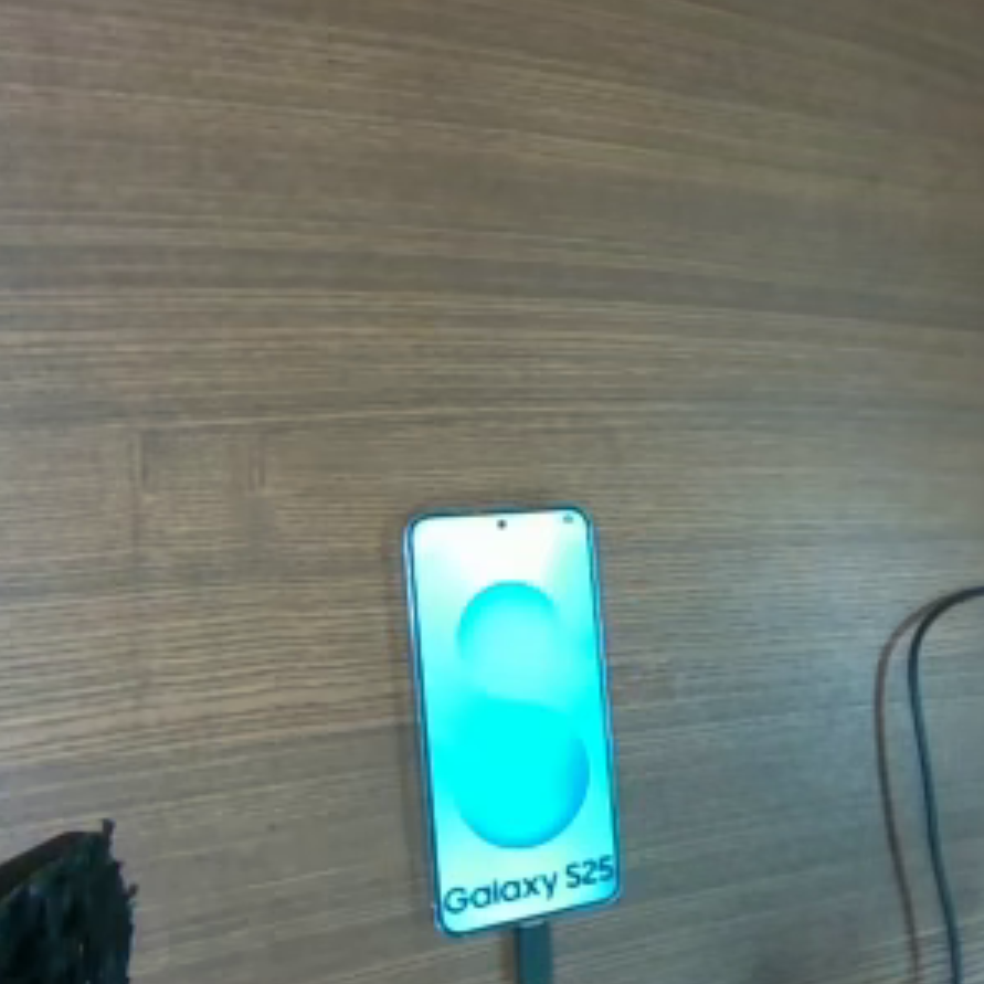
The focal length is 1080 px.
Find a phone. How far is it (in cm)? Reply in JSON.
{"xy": [501, 581], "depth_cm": 38.5}
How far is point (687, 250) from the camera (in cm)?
44.7
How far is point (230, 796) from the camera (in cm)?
34.5
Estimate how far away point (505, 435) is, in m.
0.401
